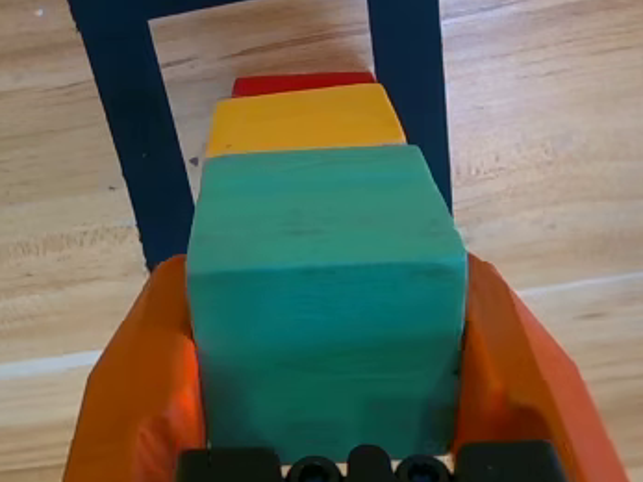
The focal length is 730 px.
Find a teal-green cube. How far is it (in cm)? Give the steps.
Pixel: (327, 254)
Edge pixels: (191, 311), (464, 297)
Apparent size = √((464 - 191)² + (311 - 297)²) = 273 px
Actual size ≈ 4.5 cm
Depth = focal length · actual size / apparent size = 730 · 4.5 / 273 = 12.0 cm
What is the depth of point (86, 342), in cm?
25.9
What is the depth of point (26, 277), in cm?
24.7
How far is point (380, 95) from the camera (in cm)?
17.7
